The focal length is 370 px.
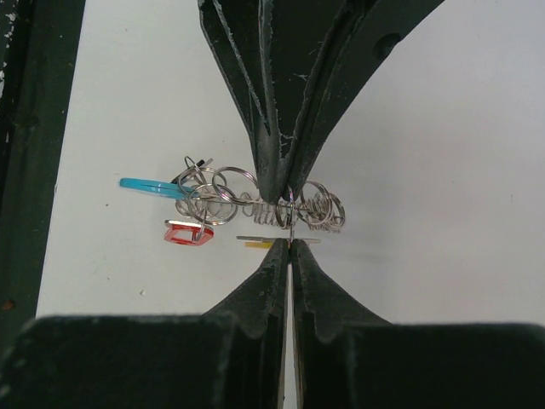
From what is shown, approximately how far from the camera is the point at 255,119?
0.14 meters

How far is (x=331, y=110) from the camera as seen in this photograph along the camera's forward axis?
118 millimetres

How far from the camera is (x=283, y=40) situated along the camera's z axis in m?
0.09

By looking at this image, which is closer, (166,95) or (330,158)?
(166,95)

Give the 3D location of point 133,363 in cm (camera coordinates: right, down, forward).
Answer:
(-1.2, 1.4, 3.2)

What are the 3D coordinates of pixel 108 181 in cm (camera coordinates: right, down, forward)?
(-12.7, -1.8, 29.3)

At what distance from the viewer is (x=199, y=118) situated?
323 millimetres

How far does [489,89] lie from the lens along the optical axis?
1.534 feet

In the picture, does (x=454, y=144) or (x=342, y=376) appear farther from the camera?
(x=454, y=144)

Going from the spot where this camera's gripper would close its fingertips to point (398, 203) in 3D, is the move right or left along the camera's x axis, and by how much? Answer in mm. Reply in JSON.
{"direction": "right", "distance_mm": 133}

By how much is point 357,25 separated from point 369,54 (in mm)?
11

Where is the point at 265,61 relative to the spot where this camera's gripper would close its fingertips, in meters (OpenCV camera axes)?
(-0.009, -0.056, -0.050)

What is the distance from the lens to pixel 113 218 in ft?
0.96

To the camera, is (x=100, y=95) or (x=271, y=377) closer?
(x=271, y=377)

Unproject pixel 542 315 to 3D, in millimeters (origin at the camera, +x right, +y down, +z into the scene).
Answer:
(375, 154, 481)

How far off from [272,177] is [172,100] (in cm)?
20.9

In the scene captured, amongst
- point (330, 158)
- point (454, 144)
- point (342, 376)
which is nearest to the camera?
point (342, 376)

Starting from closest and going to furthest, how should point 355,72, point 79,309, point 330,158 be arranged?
point 355,72, point 79,309, point 330,158

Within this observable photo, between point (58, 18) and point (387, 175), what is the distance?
32.9cm

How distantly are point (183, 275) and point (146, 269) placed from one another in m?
0.03

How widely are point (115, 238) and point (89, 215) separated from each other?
2.5cm

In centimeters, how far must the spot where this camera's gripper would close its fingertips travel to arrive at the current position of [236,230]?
18.3

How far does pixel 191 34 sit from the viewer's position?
1.066 feet

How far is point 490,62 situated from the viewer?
0.47m

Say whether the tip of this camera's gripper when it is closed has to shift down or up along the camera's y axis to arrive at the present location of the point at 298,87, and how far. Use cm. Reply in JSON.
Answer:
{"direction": "up", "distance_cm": 5.2}

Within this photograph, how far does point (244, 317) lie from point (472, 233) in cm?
44.4

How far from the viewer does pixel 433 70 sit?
1.419 feet
